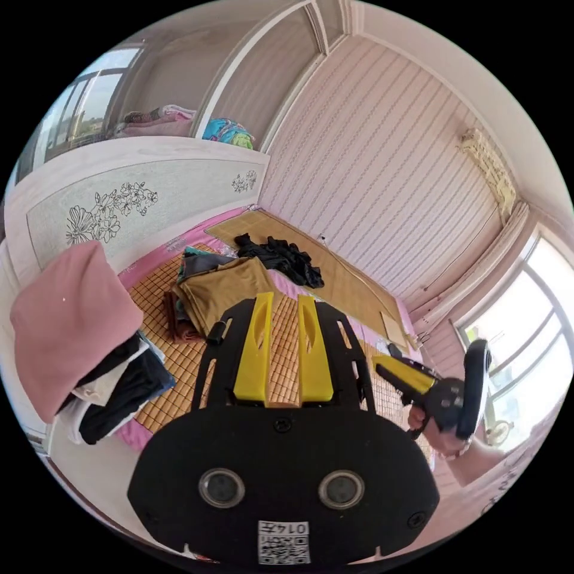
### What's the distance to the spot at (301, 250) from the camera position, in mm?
about 1458 millimetres

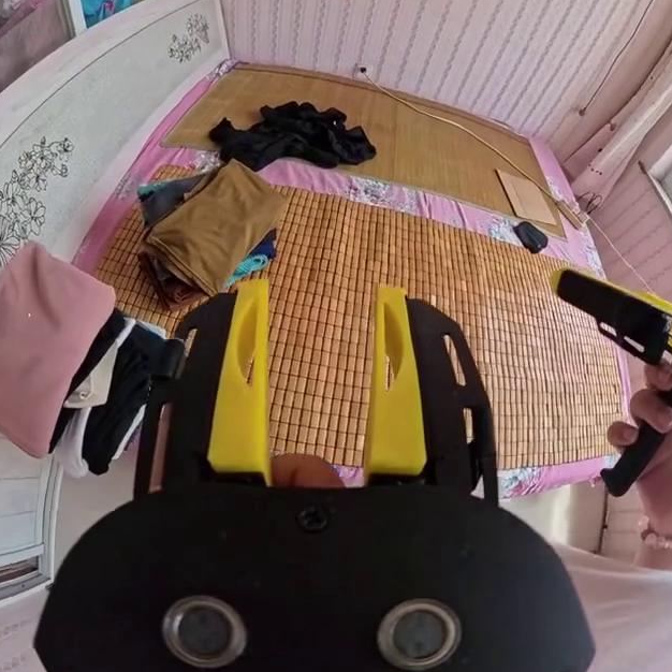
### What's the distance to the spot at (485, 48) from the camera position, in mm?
about 1096 millimetres

